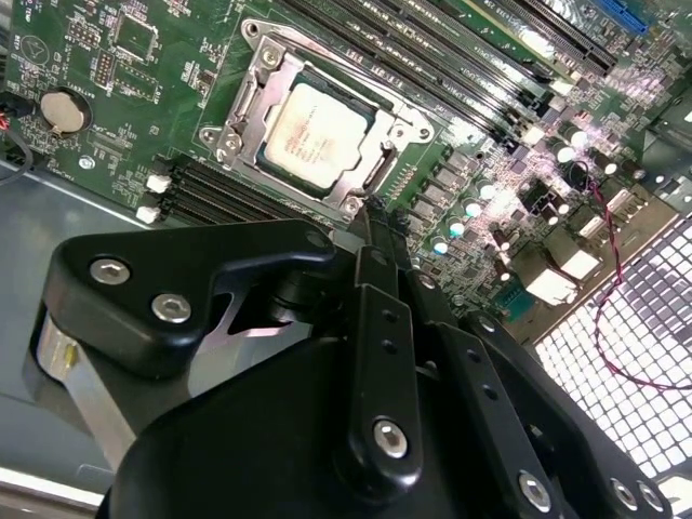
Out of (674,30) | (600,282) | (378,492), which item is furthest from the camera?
(600,282)

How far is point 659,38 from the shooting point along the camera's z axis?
18.9 cm

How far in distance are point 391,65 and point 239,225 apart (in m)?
0.132

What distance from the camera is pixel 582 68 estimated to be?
0.635 feet

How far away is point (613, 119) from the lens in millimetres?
209

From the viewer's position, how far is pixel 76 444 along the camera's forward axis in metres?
0.139

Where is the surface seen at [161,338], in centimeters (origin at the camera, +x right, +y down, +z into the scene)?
(-2.8, 1.3, 6.7)

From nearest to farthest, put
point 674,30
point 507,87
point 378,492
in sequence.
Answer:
1. point 378,492
2. point 674,30
3. point 507,87

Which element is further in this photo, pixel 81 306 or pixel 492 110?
pixel 492 110

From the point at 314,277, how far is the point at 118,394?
5.2 cm

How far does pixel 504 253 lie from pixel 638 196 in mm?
73

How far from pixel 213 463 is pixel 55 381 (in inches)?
1.70

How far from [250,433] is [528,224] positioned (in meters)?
0.221

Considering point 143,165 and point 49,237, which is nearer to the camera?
point 49,237

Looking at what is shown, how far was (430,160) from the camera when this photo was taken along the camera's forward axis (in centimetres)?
22.3

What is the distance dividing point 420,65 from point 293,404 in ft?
0.572

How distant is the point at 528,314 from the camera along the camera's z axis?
0.259 meters

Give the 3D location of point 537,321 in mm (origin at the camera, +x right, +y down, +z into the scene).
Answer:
(113, 38, 250)

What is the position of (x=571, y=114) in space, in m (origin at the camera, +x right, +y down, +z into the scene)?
(0.111, -0.070, 0.208)

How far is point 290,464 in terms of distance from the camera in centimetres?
6.0

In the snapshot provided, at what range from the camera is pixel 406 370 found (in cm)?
7.9

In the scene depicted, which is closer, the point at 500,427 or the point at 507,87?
the point at 500,427

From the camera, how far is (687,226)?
19.5 cm
